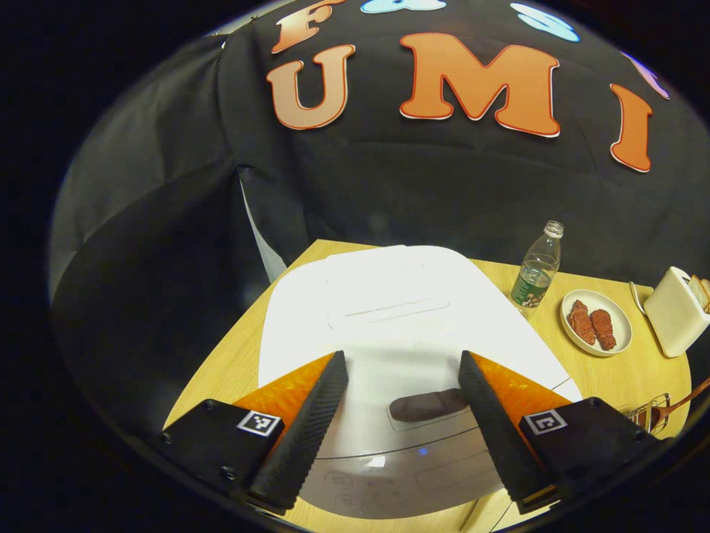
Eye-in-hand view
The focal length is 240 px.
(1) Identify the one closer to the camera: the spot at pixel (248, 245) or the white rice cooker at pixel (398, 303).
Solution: The white rice cooker at pixel (398, 303)
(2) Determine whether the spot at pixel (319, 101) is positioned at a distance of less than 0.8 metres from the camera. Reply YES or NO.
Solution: YES
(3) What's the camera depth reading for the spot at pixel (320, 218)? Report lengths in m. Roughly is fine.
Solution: Around 0.78 metres
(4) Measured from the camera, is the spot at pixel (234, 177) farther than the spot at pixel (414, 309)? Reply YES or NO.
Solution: YES
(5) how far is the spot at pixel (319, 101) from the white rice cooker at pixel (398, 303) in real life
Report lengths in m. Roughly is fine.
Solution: Around 0.61 metres
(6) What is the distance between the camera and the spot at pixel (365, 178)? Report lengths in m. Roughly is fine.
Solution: Around 0.59 metres
